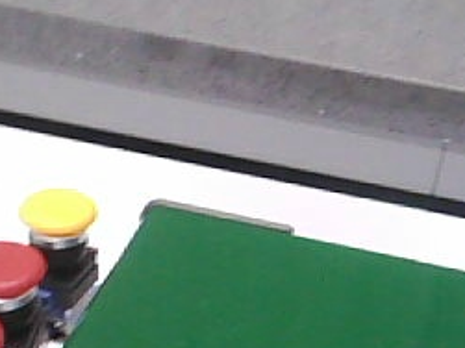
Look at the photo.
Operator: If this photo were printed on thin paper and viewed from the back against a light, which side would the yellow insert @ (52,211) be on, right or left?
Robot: right
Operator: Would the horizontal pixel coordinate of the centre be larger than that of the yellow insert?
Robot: yes
